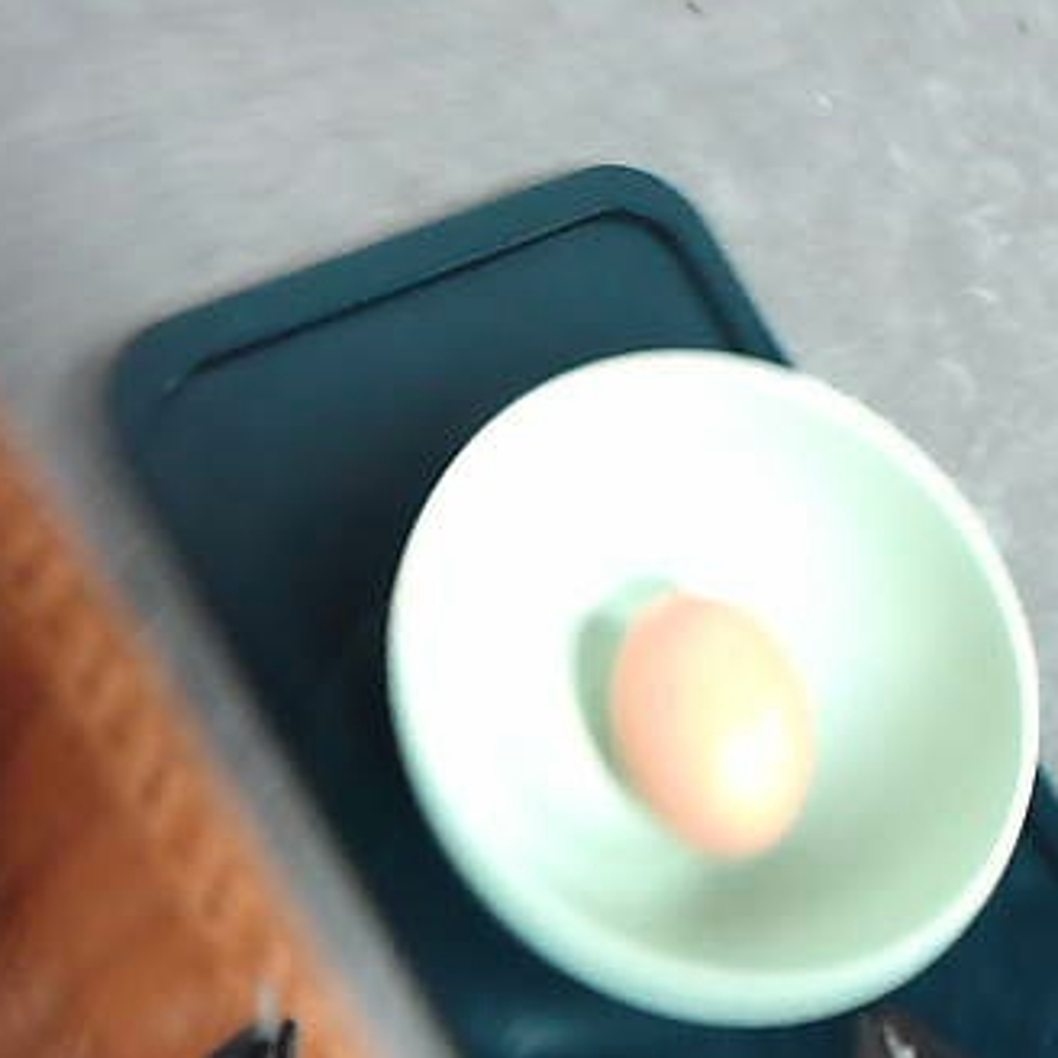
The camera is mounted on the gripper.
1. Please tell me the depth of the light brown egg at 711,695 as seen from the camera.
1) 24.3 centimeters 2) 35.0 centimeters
2
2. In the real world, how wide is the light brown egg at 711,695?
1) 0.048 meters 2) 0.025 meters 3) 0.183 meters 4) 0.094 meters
1
